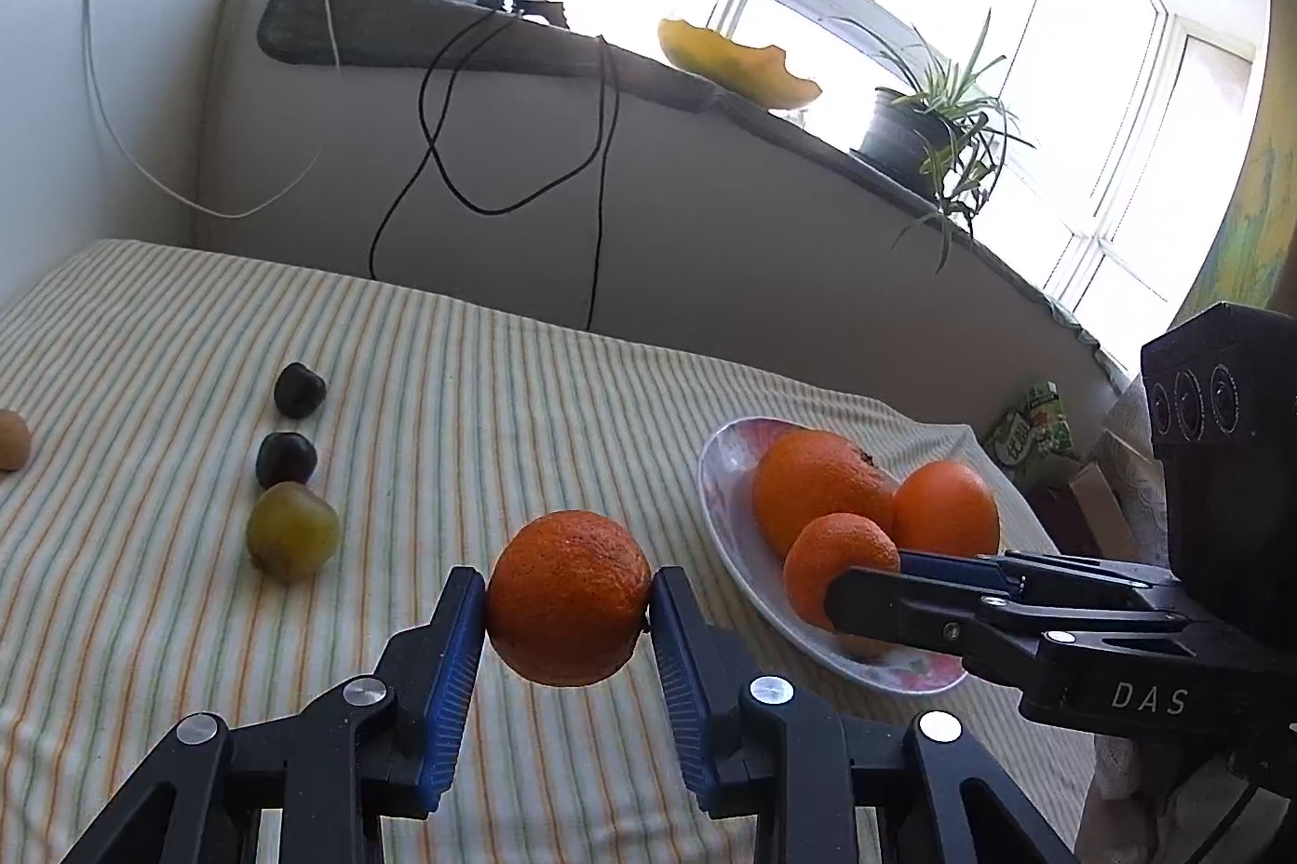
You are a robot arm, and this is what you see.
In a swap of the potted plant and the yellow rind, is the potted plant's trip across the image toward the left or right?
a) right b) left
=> b
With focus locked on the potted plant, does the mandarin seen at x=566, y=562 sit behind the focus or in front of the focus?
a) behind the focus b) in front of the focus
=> b
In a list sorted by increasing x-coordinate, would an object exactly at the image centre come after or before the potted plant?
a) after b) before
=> b
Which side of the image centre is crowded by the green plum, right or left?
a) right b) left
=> b
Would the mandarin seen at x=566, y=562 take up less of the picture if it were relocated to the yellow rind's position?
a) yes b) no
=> a
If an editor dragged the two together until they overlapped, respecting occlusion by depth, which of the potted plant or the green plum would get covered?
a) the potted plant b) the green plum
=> a
